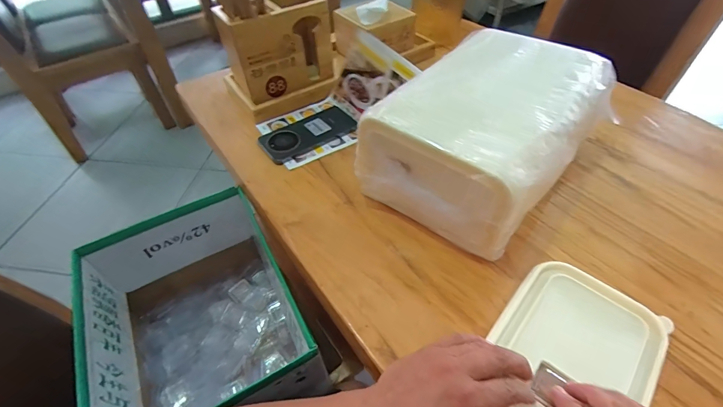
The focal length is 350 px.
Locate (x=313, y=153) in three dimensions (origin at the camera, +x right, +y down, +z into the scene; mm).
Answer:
(-77, -79, 563)

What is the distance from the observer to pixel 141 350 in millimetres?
562

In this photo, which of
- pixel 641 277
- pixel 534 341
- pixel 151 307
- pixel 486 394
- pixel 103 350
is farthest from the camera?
pixel 151 307

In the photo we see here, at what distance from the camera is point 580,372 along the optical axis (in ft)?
1.08

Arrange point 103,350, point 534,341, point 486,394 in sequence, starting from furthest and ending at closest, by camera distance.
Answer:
1. point 103,350
2. point 534,341
3. point 486,394

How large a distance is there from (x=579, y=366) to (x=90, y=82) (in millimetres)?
2096

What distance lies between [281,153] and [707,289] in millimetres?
566

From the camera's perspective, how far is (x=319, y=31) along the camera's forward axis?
0.60m

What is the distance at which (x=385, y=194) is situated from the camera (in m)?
0.47

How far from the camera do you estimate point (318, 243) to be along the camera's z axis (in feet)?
1.46

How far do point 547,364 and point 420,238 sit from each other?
18.6cm

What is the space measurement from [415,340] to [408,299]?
1.91 inches

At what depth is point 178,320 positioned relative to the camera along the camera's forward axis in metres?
0.61

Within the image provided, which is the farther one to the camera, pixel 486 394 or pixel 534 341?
pixel 534 341

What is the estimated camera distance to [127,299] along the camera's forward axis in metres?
0.59

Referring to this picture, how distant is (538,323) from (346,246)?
0.23 meters

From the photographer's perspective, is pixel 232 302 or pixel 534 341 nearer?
pixel 534 341

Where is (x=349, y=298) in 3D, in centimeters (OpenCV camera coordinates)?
(-1.4, 10.9, 40.1)

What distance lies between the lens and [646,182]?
0.51 metres

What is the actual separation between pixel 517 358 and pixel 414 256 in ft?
0.53

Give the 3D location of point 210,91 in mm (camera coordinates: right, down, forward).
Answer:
(-291, -216, 678)

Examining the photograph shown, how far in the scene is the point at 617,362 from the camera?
33.5cm
